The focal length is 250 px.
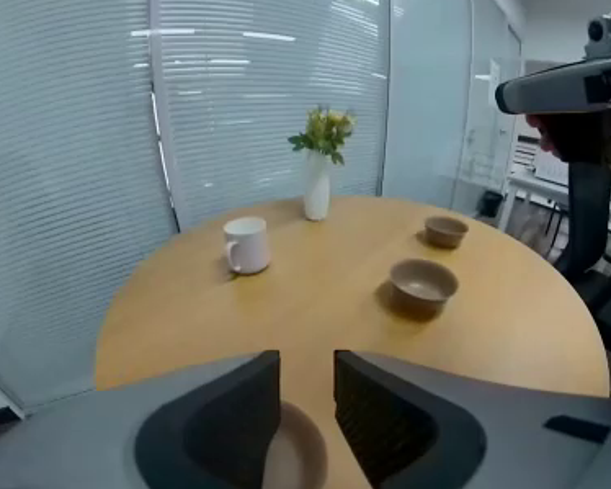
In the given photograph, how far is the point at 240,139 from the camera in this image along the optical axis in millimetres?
849

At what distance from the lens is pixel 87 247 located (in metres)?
0.670

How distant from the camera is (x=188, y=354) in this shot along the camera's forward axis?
0.316 m

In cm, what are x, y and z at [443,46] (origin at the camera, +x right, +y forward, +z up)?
(92.3, 122.2, 130.0)

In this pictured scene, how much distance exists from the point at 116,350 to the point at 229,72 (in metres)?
0.863

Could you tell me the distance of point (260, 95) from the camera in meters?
0.814

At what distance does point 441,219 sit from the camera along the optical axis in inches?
24.12

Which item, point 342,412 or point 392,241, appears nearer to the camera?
point 342,412

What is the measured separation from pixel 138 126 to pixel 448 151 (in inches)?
77.83

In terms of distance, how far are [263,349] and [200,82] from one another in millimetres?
822

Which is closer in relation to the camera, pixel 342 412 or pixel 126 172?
pixel 342 412

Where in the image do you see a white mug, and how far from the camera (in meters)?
(247,246), 0.445 meters

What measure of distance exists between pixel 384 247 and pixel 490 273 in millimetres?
245

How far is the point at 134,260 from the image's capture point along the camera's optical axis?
789mm

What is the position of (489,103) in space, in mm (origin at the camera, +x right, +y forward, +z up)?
(1802, 1859, 1352)

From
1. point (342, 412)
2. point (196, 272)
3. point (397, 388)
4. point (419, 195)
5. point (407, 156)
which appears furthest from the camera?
point (419, 195)

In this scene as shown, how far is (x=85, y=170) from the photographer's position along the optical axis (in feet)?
1.923

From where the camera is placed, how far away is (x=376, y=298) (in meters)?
0.416
